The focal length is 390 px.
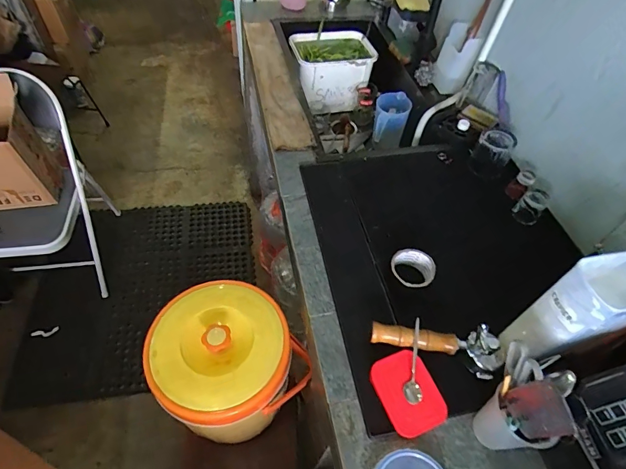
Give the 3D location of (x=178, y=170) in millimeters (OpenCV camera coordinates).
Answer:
(-726, -345, 2082)

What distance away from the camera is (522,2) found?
2.933ft

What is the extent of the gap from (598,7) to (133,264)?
5.689 ft

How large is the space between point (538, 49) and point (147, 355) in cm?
107.1

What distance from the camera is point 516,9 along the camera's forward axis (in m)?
0.910

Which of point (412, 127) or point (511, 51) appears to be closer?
point (511, 51)

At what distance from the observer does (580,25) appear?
78.2 cm

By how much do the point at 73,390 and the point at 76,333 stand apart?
22.1 centimetres

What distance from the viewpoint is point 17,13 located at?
1.808 metres

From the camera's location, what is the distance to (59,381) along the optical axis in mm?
1394

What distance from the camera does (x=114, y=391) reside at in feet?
4.635

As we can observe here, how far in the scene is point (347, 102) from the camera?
1357 mm

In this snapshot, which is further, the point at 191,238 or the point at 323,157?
the point at 191,238

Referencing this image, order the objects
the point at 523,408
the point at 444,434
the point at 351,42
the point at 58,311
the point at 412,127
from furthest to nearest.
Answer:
the point at 58,311 → the point at 351,42 → the point at 412,127 → the point at 444,434 → the point at 523,408

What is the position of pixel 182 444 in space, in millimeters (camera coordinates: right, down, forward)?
(-447, 716, 1327)

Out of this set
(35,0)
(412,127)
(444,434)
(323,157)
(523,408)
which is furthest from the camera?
(35,0)

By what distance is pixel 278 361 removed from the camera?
30.99 inches

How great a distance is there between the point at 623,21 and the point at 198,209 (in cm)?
170.9

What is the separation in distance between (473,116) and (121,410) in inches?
58.99

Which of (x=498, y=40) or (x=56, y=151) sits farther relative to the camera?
(x=56, y=151)

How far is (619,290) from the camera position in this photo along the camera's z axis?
0.550 m

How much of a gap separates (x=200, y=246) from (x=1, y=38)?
1527mm

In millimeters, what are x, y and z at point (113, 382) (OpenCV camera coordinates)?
(-738, 545, 1431)
